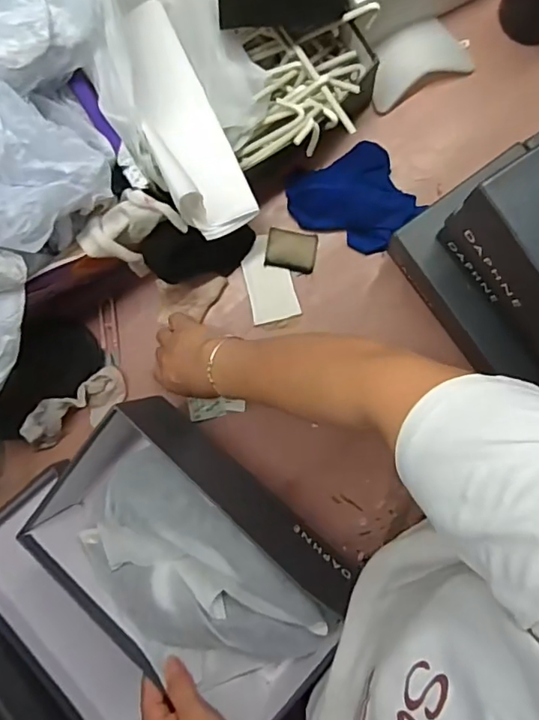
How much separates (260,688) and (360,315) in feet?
1.352

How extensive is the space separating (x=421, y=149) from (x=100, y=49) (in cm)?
36.2

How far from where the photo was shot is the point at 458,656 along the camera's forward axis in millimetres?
259

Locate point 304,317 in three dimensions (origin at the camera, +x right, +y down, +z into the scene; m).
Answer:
(0.043, -0.052, 0.631)

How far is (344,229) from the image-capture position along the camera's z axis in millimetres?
620

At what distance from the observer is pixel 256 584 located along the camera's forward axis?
1.615ft

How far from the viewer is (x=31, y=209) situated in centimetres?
44.3

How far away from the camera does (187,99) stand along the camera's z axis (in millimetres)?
524

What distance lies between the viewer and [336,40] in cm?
57.9

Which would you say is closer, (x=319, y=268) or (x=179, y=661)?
(x=179, y=661)

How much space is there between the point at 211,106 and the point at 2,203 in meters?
0.218

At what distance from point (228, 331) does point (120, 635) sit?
12.88 inches

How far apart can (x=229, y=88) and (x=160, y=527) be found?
0.431m

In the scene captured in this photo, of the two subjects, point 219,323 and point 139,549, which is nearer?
point 139,549

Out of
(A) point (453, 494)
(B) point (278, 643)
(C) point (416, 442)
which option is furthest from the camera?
(B) point (278, 643)

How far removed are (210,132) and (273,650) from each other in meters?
0.500

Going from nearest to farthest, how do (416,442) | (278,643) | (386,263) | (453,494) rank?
(453,494) < (416,442) < (278,643) < (386,263)

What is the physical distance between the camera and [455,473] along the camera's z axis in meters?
0.267

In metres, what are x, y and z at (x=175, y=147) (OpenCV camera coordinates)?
(-0.092, -0.211, 0.520)

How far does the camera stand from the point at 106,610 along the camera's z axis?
20.63 inches

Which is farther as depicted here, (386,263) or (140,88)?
(386,263)

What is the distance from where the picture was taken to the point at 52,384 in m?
0.634

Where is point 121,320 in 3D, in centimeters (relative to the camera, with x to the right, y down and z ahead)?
(-17.9, -4.9, 65.7)
